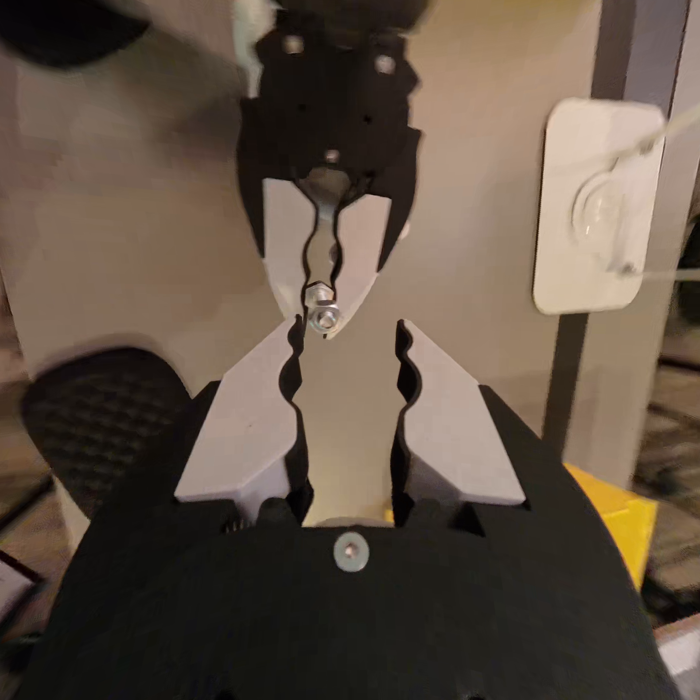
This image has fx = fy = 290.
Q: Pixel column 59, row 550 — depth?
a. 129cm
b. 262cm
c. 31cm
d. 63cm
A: a. 129cm
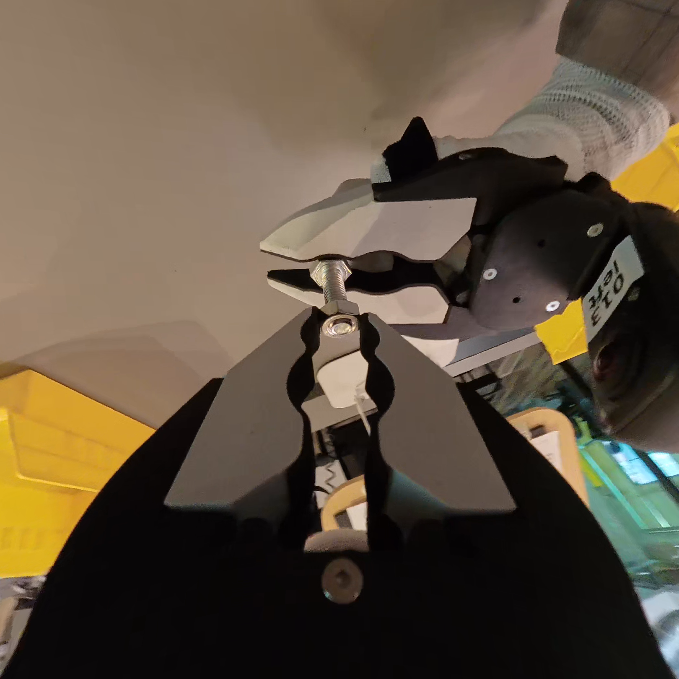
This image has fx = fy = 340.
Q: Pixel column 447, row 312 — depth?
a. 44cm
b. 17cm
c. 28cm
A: b. 17cm
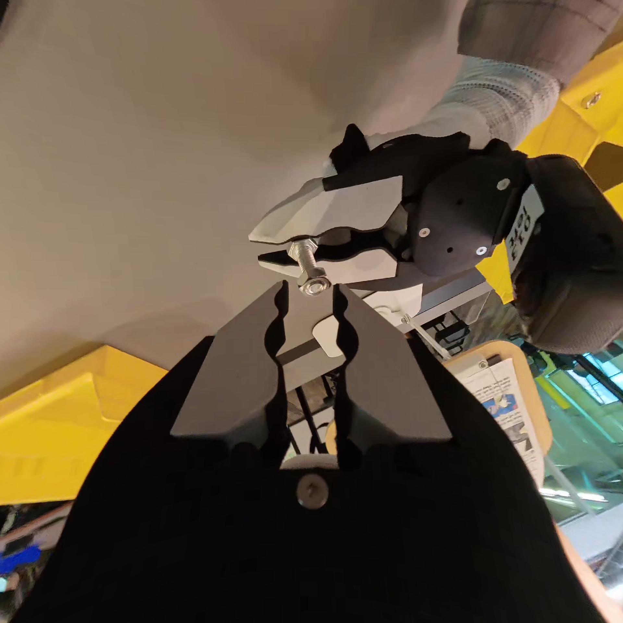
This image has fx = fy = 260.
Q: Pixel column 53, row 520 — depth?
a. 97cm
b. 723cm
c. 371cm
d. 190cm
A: d. 190cm
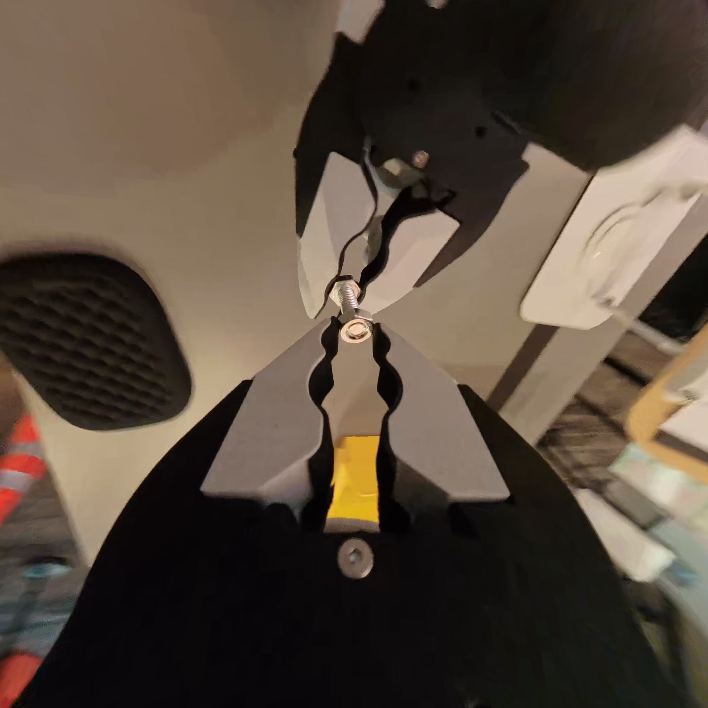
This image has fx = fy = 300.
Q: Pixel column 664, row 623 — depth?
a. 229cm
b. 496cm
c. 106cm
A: b. 496cm
